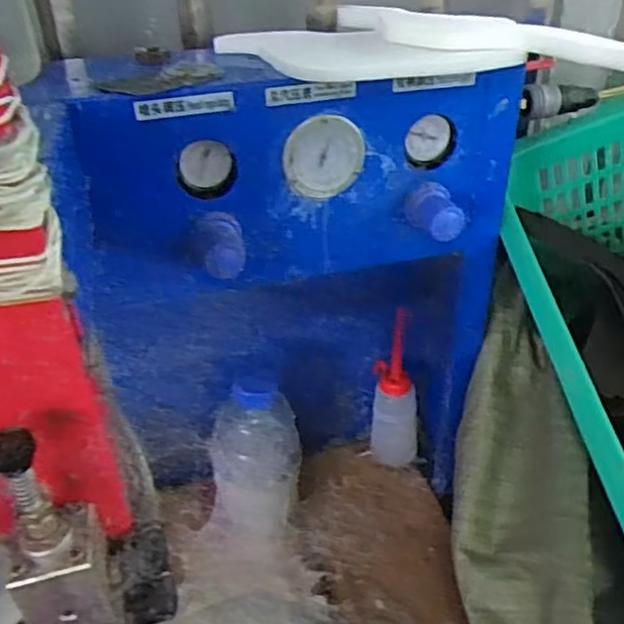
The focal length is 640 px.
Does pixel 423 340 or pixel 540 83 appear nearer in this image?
pixel 540 83

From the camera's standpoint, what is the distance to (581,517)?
1.584ft

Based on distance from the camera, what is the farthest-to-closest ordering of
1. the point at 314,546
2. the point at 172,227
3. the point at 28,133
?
the point at 314,546 → the point at 172,227 → the point at 28,133

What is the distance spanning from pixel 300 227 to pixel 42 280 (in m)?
0.26

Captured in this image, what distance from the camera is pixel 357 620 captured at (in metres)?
0.57

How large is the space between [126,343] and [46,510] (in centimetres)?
33.2

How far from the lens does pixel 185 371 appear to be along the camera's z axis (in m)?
0.65

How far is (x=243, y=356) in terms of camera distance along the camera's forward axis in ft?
2.14

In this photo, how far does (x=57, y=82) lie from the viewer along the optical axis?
437 millimetres

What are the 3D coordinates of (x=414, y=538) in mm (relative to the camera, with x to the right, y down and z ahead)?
(103, 228, 645)

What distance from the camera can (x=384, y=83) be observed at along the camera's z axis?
43.1 centimetres

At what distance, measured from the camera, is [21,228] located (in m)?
0.22

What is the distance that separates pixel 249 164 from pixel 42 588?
28.5cm

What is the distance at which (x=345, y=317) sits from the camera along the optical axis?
0.66 meters

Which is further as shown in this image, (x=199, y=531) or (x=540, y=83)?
(x=199, y=531)

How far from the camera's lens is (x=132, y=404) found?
0.64 metres

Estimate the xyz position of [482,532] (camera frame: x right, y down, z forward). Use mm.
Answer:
(141, 182, 528)

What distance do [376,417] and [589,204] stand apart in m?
0.31

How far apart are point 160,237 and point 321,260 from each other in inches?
5.03

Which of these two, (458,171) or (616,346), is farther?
(616,346)

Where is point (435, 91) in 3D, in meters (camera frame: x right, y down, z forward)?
(0.086, -0.153, 0.445)

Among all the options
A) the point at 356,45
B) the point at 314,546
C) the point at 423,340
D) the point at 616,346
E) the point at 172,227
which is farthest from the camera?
the point at 423,340

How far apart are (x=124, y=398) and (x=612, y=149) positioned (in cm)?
51.7
